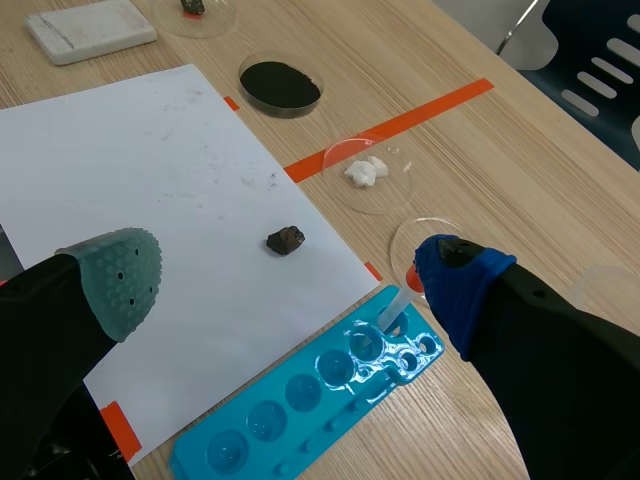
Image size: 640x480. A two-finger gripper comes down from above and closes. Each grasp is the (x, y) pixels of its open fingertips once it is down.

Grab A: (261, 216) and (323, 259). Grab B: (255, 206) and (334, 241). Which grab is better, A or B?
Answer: A

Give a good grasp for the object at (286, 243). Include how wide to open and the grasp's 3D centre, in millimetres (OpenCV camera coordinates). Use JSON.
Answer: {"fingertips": [[281, 224], [289, 267]], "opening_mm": 39, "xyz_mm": [-33, 6, 315]}

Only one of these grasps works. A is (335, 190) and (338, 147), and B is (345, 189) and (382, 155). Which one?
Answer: B

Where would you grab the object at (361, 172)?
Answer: [[342, 187], [388, 160]]

